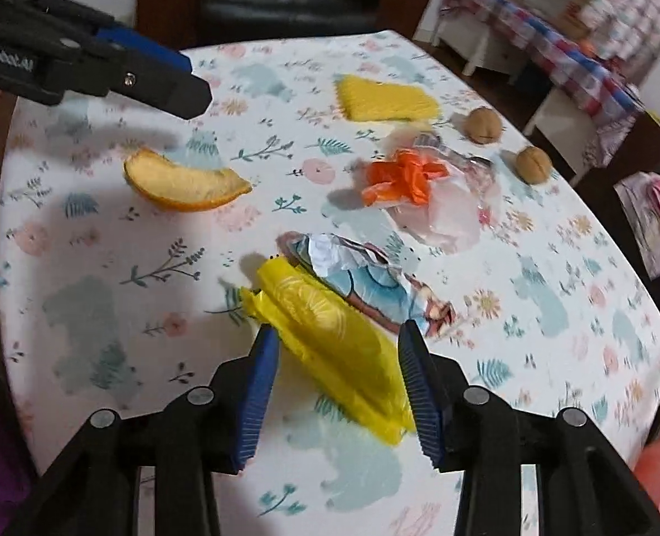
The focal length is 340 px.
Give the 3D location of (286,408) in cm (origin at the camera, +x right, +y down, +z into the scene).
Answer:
(-1.9, 6.0, 13.7)

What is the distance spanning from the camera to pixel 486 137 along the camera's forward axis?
0.868ft

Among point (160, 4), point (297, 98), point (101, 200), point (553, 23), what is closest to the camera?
point (101, 200)

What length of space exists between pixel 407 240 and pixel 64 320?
19.1 centimetres

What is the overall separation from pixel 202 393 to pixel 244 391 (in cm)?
1.1

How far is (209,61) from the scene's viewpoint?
0.249m

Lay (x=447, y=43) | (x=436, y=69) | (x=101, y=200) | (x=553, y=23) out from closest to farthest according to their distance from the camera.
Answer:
(x=101, y=200), (x=436, y=69), (x=553, y=23), (x=447, y=43)

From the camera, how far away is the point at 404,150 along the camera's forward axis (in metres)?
0.182

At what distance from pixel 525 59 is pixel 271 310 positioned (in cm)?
219.5

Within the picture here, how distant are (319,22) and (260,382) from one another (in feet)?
3.329

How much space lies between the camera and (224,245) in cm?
16.8

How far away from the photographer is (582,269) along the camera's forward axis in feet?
0.765

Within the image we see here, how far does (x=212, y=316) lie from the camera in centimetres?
14.8

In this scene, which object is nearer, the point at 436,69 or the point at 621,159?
the point at 436,69

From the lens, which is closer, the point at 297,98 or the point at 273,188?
the point at 273,188

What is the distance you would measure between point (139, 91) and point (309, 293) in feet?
0.347

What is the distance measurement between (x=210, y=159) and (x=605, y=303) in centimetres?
32.4

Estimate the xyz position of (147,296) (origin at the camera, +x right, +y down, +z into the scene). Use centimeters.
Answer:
(-8.5, 1.4, 14.3)

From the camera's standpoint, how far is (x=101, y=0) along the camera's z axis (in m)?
0.902

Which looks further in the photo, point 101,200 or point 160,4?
point 160,4

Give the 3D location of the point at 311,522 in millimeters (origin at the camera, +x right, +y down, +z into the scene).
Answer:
(-8, 105, 112)

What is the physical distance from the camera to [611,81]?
2.757 feet

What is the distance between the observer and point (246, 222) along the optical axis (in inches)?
7.05
